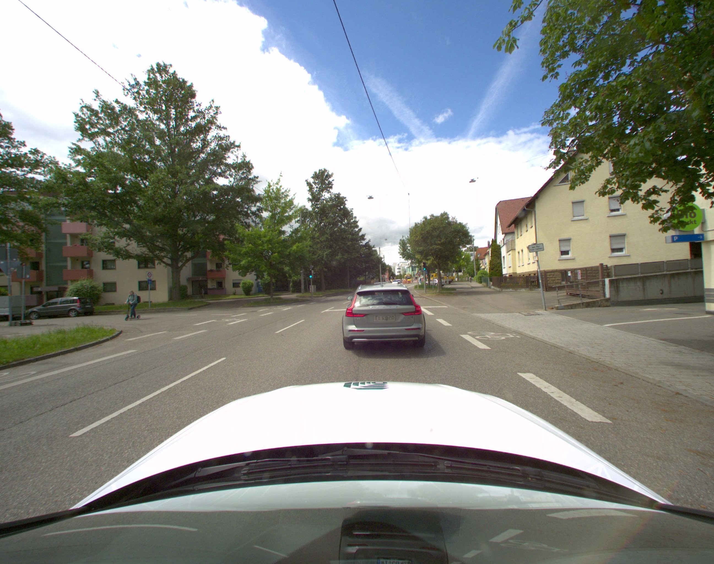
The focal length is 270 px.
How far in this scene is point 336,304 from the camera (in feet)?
67.0

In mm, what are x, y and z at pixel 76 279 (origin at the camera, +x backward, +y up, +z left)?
(-30995, 166, 33070)

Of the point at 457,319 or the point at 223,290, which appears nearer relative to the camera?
the point at 457,319

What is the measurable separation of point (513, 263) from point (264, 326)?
30.7 m

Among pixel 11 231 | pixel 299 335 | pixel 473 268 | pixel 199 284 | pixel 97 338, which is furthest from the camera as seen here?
pixel 473 268

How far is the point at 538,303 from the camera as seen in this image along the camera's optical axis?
13944mm

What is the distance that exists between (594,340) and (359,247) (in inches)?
1738

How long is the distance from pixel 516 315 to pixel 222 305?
2413 cm

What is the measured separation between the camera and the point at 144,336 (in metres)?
9.72

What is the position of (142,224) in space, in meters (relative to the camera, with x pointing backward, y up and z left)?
(-26.01, 5.33, 21.42)

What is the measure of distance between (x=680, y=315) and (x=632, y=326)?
3339 mm

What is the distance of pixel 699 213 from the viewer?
30.7ft

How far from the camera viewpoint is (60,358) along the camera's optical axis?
271 inches

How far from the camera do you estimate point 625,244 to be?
2033cm

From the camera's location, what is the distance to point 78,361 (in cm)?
650

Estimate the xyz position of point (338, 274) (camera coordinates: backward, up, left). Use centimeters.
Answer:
(-5402, 112, 474)

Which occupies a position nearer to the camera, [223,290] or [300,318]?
[300,318]

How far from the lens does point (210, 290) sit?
129 ft

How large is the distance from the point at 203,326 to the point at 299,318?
409 centimetres

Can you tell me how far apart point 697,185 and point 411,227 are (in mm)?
20957

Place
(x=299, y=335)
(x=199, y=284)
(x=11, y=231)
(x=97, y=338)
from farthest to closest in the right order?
(x=199, y=284) → (x=11, y=231) → (x=97, y=338) → (x=299, y=335)

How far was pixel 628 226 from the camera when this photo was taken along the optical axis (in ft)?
66.3

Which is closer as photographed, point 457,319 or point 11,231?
point 457,319
